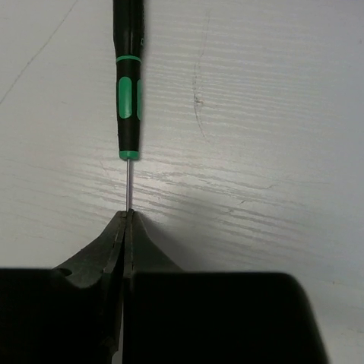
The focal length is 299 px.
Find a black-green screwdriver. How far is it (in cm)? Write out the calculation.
Location: (129, 90)
Opposite edges: (116, 105), (141, 105)
Span in the image = 141 - 116 = 25 px
Actual span ~ 1.3 cm
Distance = focal length * actual span / span in the image = 299 * 1.3 / 25 = 15.5 cm
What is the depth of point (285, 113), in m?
0.14
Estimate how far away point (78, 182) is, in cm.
15.7
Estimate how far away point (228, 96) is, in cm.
14.9
